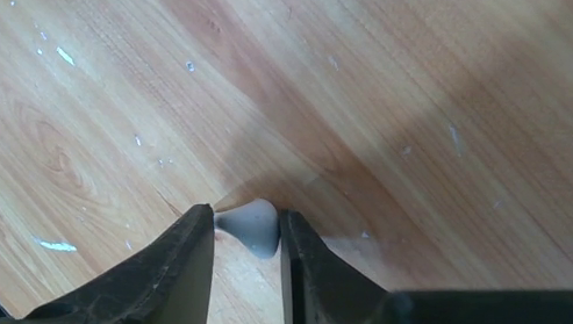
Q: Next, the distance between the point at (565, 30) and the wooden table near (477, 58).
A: Approximately 0.6 inches.
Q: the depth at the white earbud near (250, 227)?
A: Approximately 5.9 inches.
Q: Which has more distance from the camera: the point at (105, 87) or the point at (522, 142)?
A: The point at (105, 87).
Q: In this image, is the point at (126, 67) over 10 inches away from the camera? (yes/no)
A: No.
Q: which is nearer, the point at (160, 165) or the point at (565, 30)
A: The point at (565, 30).
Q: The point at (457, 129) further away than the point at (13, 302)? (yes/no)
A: No.
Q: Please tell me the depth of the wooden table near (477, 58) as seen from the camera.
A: Approximately 4.1 inches.
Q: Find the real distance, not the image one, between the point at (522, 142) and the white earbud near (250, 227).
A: Approximately 3.1 inches.
